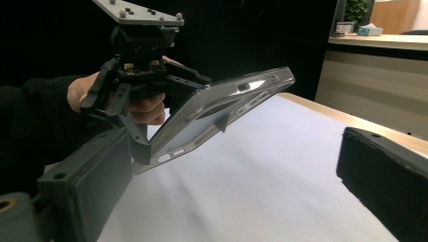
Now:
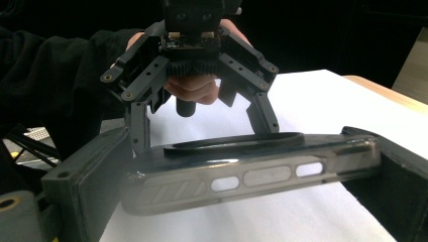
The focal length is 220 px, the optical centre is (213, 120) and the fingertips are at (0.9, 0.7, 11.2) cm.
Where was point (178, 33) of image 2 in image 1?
[132, 64]
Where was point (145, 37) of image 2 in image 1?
[105, 71]
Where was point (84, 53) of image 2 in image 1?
[17, 103]
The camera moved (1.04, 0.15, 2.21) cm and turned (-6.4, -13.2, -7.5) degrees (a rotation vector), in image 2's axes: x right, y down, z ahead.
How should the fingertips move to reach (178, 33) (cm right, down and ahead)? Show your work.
In image 1: (132, 64)
Lens distortion: small
Corrected for the turn = (132, 64) rotated by (6.4, 13.2, 7.5) degrees = (193, 34)
Disparity in x = 193 − 178 = 15 px
Pixels from centre = 193 − 213 = -20 px
Depth = (focal length × move right − pixels from centre × move ahead) / disparity = (220 × 1.04 − (-20) × 2.21) / 15 = (228.8 − (-44.2)) / 15 = 273 / 15 = 18.2 cm
Right of the camera = (x − centre x) × depth / focal length = (178 − 213) × 18.2 / 220 = -2.9 cm
Down from the camera = (y − centre y) × depth / focal length = (33 − 120) × 18.2 / 220 = -7.2 cm
Offset = (right, down, depth) − fingertips = (-2.9, -7.2, 18.2) − (0.9, 0.7, 11.2) = (-3.8, -7.9, 7.0) cm
Is that point where the fingertips would close? no
